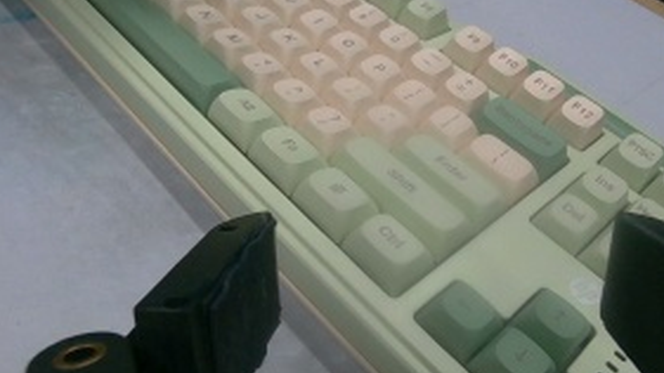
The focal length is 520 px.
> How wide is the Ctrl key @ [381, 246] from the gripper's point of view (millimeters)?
~22 mm
